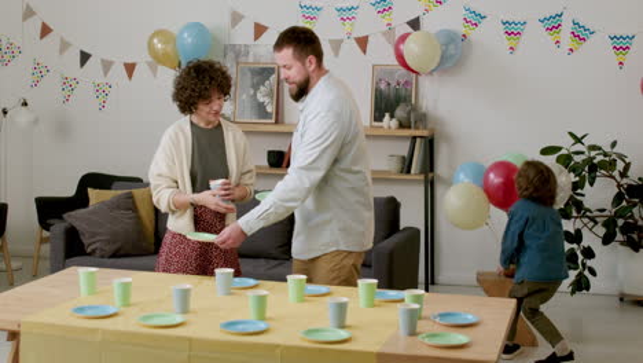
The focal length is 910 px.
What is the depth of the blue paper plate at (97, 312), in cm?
253.3
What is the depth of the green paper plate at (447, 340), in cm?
229.9
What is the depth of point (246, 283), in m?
2.935
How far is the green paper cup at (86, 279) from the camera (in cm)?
277.0
